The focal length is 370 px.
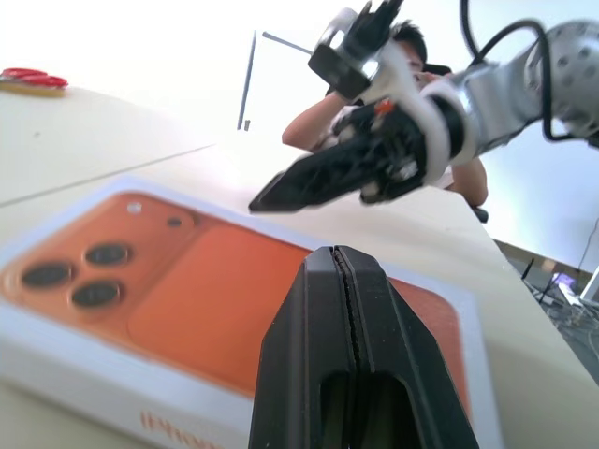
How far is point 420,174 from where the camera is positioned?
24.5cm

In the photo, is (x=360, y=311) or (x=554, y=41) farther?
(x=554, y=41)

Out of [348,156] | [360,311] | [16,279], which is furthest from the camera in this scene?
[348,156]

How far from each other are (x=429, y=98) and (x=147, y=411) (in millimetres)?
240

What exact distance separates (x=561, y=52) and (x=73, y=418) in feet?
1.113

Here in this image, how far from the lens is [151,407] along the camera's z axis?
0.452 feet

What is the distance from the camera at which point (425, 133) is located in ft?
0.766

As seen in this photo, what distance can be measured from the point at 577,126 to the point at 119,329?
328 mm

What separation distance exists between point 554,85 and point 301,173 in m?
0.190

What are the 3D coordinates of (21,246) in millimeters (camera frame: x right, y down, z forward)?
(-151, 11, 197)

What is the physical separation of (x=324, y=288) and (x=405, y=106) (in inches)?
7.55

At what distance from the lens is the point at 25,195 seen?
0.267 metres

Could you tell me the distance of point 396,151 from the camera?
0.231m

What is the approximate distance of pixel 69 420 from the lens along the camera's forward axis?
0.426 ft

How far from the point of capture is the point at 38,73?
2.076 feet

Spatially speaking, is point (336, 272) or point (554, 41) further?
point (554, 41)

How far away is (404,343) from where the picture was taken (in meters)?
0.062

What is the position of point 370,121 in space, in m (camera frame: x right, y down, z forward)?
(0.043, -0.066, 0.231)

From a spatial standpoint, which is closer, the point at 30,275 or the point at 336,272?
the point at 336,272

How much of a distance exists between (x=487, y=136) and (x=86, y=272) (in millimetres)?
263

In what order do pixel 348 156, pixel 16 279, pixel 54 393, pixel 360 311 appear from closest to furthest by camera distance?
pixel 360 311 < pixel 54 393 < pixel 16 279 < pixel 348 156

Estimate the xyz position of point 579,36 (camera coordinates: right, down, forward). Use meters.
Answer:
(0.186, -0.128, 0.244)

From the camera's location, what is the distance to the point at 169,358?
15.0cm
